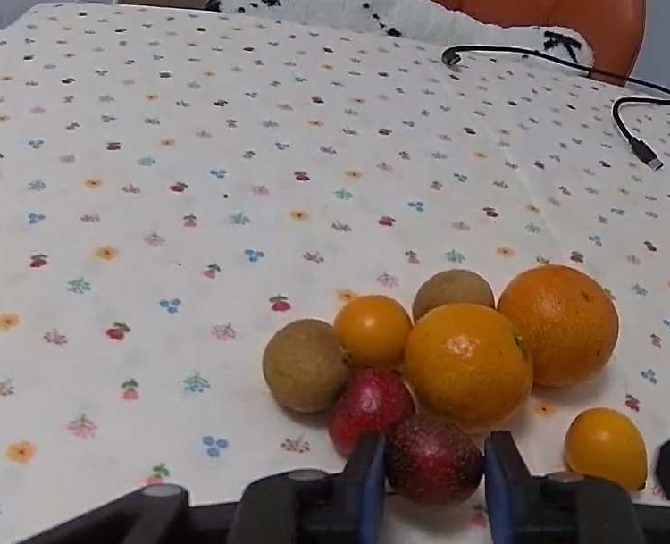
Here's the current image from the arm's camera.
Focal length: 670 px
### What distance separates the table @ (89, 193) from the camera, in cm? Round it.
Roughly 26 centimetres.

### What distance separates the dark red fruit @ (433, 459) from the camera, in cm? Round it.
Roughly 14 centimetres.

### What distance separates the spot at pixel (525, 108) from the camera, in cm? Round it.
Roughly 42 centimetres.

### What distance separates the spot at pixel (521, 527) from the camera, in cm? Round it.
Roughly 10 centimetres.

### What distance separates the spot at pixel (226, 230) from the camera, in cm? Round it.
Roughly 25 centimetres.

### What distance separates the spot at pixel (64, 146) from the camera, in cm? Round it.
Roughly 28 centimetres.

